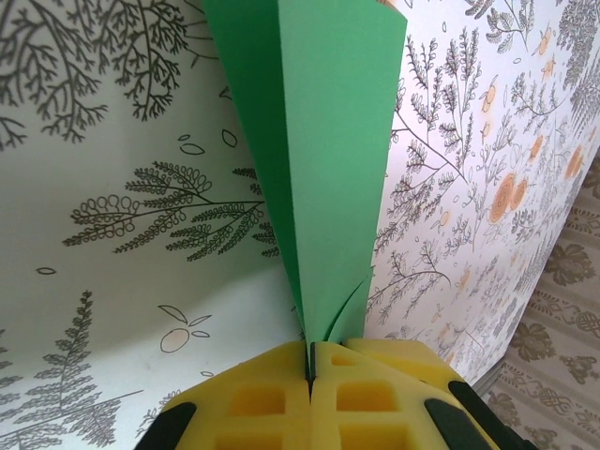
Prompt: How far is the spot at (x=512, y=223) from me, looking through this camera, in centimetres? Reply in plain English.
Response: The spot at (x=512, y=223) lies at roughly 32.0 centimetres from the camera.

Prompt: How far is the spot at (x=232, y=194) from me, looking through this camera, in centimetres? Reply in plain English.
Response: The spot at (x=232, y=194) lies at roughly 9.8 centimetres from the camera.

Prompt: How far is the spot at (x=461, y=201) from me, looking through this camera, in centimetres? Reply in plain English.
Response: The spot at (x=461, y=201) lies at roughly 21.7 centimetres from the camera.

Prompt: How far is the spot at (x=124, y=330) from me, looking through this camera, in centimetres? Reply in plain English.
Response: The spot at (x=124, y=330) lies at roughly 9.1 centimetres from the camera.

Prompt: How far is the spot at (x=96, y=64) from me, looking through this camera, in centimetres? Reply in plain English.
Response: The spot at (x=96, y=64) lies at roughly 6.6 centimetres from the camera.

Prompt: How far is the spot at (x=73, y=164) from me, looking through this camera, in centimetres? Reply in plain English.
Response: The spot at (x=73, y=164) lies at roughly 7.0 centimetres from the camera.

